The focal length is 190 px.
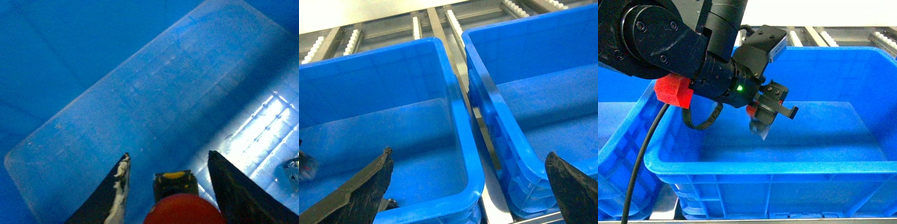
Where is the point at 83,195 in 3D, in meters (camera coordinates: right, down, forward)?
(-0.077, 0.085, 0.202)

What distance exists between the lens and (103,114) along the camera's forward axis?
0.762 feet

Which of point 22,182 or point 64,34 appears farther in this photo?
point 22,182

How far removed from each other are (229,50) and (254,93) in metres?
0.07

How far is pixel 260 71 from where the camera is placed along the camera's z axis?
255 mm

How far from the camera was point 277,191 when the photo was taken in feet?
0.66

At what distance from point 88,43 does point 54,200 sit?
0.559 feet

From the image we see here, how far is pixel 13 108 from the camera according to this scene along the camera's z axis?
0.18m

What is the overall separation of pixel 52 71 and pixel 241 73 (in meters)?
0.23

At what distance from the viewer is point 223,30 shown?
0.28 m

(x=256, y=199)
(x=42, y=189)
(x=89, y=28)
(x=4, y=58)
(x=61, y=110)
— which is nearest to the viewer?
(x=256, y=199)

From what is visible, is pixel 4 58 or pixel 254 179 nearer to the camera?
pixel 4 58

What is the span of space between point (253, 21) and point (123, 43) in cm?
19.9

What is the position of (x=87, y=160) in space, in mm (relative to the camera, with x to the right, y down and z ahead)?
(-76, 50, 215)

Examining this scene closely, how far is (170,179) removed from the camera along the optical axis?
100 millimetres

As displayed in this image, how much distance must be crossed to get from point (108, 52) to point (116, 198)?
191 millimetres

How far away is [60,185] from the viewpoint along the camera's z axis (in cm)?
20.7

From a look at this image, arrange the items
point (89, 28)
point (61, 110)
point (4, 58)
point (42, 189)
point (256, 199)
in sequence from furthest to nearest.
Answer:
point (61, 110)
point (42, 189)
point (89, 28)
point (4, 58)
point (256, 199)

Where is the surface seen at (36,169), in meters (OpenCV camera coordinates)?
(-0.133, 0.060, 0.212)

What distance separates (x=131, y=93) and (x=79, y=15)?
10.6 centimetres

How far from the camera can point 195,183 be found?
0.10 meters

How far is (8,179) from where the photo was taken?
0.20m

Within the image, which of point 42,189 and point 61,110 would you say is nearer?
point 42,189
